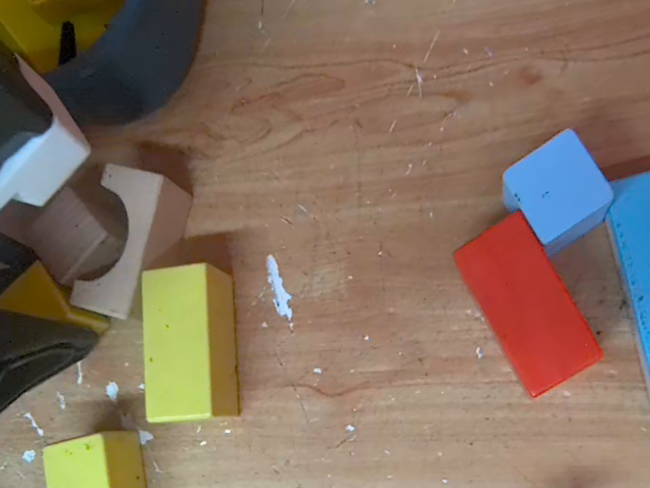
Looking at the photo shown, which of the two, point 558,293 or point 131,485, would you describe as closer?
point 558,293

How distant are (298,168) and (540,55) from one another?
0.112m

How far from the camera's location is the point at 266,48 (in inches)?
13.06

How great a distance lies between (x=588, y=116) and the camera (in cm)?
28.3

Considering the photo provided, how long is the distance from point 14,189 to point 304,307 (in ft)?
0.413

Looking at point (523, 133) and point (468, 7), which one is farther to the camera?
point (468, 7)

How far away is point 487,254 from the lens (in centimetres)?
25.0

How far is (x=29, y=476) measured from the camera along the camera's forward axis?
0.314 meters

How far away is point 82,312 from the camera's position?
29.8 cm

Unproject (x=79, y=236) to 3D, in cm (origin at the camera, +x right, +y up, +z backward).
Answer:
(-10.4, 0.1, -29.9)

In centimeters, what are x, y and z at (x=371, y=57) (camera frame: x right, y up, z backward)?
(2.2, 7.4, -31.6)

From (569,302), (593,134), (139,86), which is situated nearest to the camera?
(569,302)

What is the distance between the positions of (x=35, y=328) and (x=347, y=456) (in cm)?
13.3

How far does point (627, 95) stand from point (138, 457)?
9.97 inches

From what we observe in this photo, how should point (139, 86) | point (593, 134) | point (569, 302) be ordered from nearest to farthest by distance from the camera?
point (569, 302) < point (593, 134) < point (139, 86)

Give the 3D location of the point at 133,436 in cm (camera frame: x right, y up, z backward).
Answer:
(-8.6, -8.2, -29.8)

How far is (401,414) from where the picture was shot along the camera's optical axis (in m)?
0.274

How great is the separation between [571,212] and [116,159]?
0.213 metres

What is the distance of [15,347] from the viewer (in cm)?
25.3

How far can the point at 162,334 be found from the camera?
10.99 inches

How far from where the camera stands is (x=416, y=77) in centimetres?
30.8

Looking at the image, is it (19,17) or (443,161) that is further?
(19,17)

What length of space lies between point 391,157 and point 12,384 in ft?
0.588
